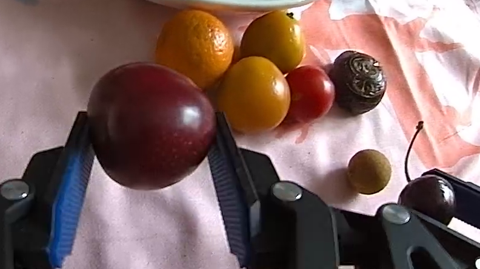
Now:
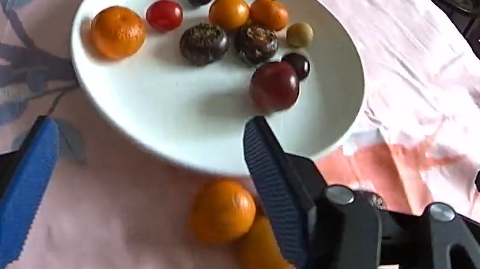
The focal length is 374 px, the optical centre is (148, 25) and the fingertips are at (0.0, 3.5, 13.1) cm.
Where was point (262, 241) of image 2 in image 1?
[244, 79]
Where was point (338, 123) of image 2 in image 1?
out of view
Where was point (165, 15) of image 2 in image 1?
out of view
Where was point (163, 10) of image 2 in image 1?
out of view
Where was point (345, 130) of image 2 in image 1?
out of view
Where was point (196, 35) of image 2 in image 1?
out of view
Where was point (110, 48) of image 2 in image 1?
out of view
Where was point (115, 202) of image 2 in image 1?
[67, 41]
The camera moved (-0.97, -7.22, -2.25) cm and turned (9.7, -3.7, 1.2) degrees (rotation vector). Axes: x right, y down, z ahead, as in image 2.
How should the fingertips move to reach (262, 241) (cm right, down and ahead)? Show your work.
Same point in image 1: (244, 79)
Lens distortion: too large to triangulate
Estimated depth ≈ 18.2 cm
Right of the camera ≈ 6.6 cm
Down from the camera ≈ 12.5 cm
Offset = (right, down, depth) - fingertips = (6.6, 12.5, 18.2) - (0.0, 3.5, 13.1) = (6.6, 9.0, 5.1) cm
Would closing now pinch that exact spot? no
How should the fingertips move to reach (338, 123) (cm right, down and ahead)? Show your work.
Same point in image 1: out of view, so can't triangulate
Estimated depth ≈ 25.3 cm
Right of the camera ≈ 14.5 cm
Down from the camera ≈ 7.5 cm
Offset = (right, down, depth) - fingertips = (14.5, 7.5, 25.3) - (0.0, 3.5, 13.1) = (14.5, 4.0, 12.2) cm
Would closing now pinch that exact spot? no
